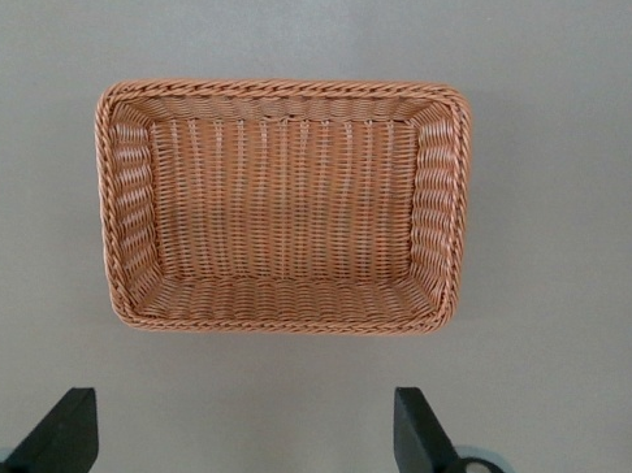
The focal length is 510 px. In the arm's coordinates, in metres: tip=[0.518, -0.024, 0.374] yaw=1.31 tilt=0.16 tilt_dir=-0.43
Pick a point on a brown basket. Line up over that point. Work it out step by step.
Brown basket: pixel (269, 203)
Going straight down, the gripper lands at: (277, 179)
Offset right in the picture ≈ -0.009 m
Offset up in the picture ≈ -0.025 m
Picture right, in the arm's axes = (cos(yaw), sin(yaw)) = (cos(1.31), sin(1.31)) = (0.258, 0.966)
Picture up, in the arm's axes = (-sin(yaw), cos(yaw)) = (-0.966, 0.258)
Move = offset right * picture right + offset up * picture up = -0.009 * (0.258, 0.966) + (-0.025) * (-0.966, 0.258) = (0.022, -0.015) m
New position = tip + move = (0.518, -0.024) + (0.022, -0.015) = (0.540, -0.039) m
Distance to move = sqrt(0.022^2 + (-0.015)^2) = 0.027 m
Already lined up (within 0.02 m)? 0.027 >= 0.02, so no
